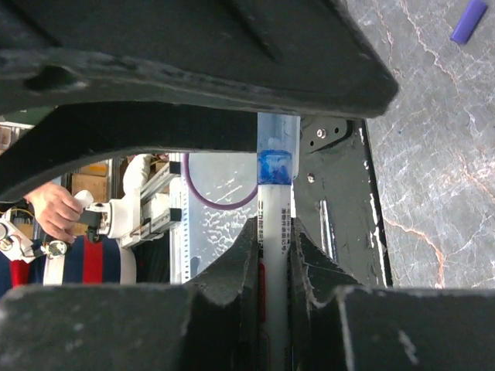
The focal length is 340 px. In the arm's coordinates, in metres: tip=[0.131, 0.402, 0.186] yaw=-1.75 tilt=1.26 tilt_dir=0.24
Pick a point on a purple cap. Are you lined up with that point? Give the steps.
Purple cap: pixel (462, 26)
Spot straight below the gripper: (458, 231)
Offset right in the picture ≈ 0.022 m
Offset up in the picture ≈ 0.157 m
Picture right, in the arm's axes = (cos(yaw), sin(yaw)) = (cos(-1.75), sin(-1.75)) = (-0.178, -0.984)
Picture up, in the arm's axes = (-sin(yaw), cos(yaw)) = (0.984, -0.178)
Move = offset right · picture right + offset up · picture up = 0.022 · (-0.178, -0.984) + 0.157 · (0.984, -0.178) = (0.151, -0.050) m
New position = tip + move = (0.131, 0.402) + (0.151, -0.050) = (0.282, 0.352) m
Length of the move = √(0.151² + (-0.050)²) = 0.159 m
Lined up (within 0.02 m)? 0.159 ≥ 0.02, so no
